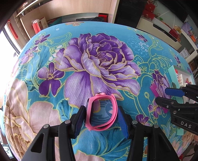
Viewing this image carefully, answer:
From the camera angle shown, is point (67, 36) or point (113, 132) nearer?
point (113, 132)

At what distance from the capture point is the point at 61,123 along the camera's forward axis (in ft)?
0.221

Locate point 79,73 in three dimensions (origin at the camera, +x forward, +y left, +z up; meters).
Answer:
(0.140, 0.040, 0.027)

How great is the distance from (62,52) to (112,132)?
19.7 cm

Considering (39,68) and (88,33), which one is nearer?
(39,68)

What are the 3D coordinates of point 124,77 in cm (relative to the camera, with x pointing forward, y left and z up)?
(14.8, -4.8, 1.9)

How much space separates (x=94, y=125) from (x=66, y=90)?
0.077m

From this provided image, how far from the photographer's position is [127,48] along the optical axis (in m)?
0.178

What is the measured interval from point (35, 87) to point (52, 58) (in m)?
0.077

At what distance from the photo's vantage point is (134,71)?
0.155m

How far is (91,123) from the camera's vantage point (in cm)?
11.3

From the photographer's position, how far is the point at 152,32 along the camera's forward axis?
0.818 meters

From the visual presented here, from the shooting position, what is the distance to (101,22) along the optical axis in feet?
0.714

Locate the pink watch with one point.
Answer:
(101, 112)

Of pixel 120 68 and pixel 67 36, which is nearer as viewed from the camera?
pixel 120 68

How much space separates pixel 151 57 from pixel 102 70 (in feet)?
0.535

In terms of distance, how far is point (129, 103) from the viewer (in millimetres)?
130

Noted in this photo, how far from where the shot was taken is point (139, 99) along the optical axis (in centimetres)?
13.5
